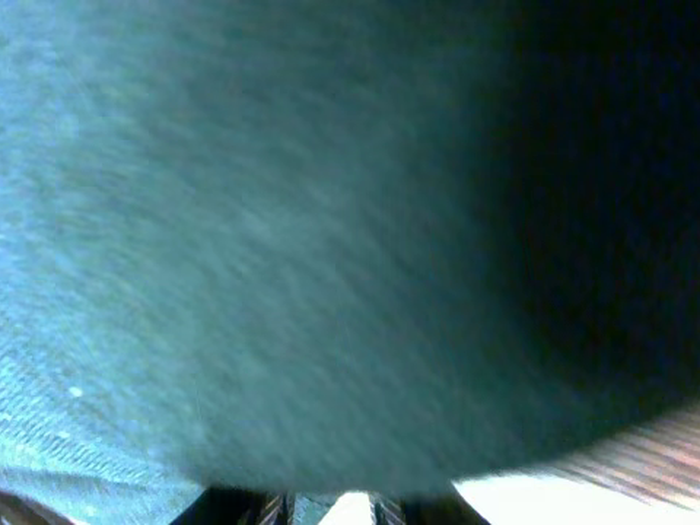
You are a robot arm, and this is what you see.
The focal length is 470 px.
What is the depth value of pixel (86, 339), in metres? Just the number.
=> 0.105
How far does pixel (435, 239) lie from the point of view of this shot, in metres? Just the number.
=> 0.082
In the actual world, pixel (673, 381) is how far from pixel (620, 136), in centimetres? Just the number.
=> 4.6
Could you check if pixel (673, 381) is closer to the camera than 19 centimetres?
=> Yes.
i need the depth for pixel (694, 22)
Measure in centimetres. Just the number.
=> 6.8
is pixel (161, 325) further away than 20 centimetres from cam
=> No.
